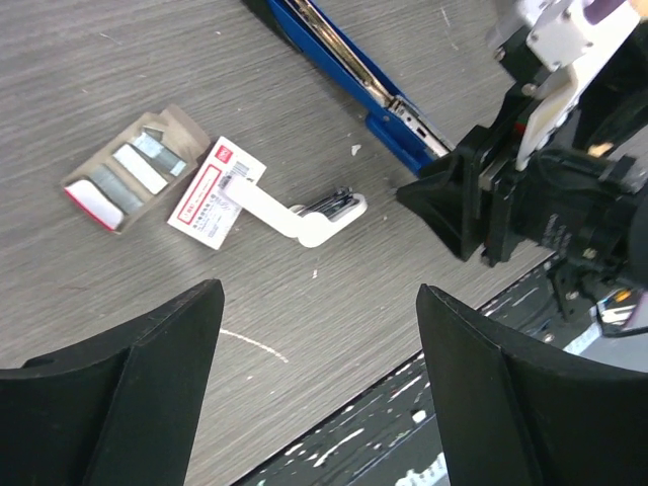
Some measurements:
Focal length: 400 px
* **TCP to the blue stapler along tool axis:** 0.188 meters
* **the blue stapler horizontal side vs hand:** right
